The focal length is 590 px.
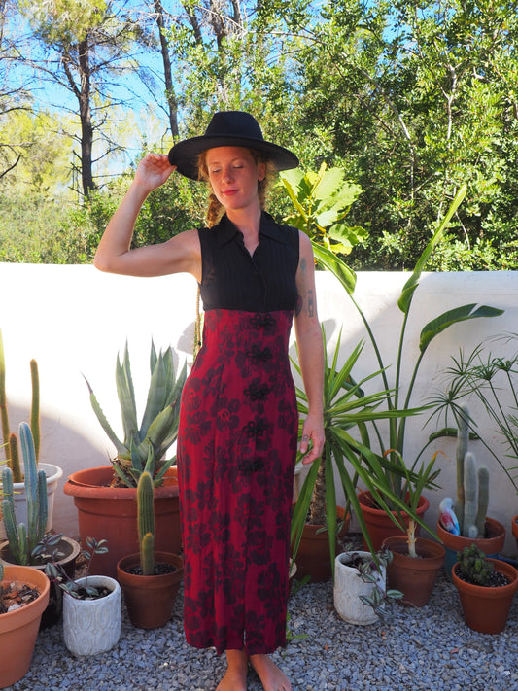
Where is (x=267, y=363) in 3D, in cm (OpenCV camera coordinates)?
(3, 6, 186)

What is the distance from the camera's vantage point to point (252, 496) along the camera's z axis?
1857 mm

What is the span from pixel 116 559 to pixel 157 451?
50 cm

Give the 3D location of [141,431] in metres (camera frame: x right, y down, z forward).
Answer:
(-0.53, 0.38, 2.67)

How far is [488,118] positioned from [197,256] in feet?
17.8

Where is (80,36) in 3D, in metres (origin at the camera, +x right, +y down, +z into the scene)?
(-4.05, -7.00, 13.46)

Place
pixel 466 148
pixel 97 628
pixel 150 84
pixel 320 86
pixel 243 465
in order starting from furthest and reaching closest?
pixel 150 84 → pixel 320 86 → pixel 466 148 → pixel 97 628 → pixel 243 465

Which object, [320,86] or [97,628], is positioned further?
[320,86]

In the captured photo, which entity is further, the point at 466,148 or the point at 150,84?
the point at 150,84

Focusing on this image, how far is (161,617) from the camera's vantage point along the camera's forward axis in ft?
7.82

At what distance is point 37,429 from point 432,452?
6.35ft

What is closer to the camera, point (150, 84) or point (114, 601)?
point (114, 601)

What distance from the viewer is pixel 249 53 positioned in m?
8.29

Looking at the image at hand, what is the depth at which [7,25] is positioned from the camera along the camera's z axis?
47.0ft

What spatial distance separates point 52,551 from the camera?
235 centimetres

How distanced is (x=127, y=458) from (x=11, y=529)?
21.4 inches

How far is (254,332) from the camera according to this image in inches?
72.8

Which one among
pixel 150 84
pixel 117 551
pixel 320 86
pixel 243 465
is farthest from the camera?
pixel 150 84

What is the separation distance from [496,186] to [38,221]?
530 inches

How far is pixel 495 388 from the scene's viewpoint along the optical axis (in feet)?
9.48

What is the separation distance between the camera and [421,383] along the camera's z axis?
118 inches

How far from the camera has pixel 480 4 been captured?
6172 mm

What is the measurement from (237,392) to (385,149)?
6698 mm
